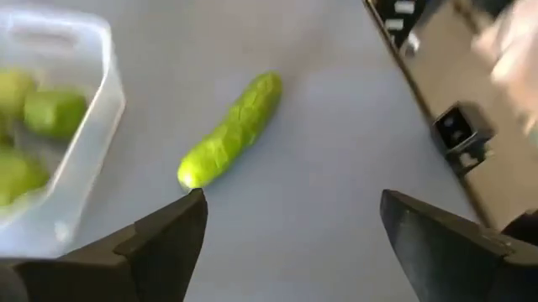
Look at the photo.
Set the gripper width for the long green cucumber located at (210, 158): how wide is it, in centimeters? Leave out the unit.
3.3
What's the as-the-crow-flies distance from the small round yellow-green fruit located at (55, 107) to the long green cucumber located at (210, 158), in centimeters? Leave out the unit.
14.2
Tell me the distance from the viewpoint to the small round yellow-green fruit located at (55, 107). Measure in centimeters. Leave out the unit.
23.4
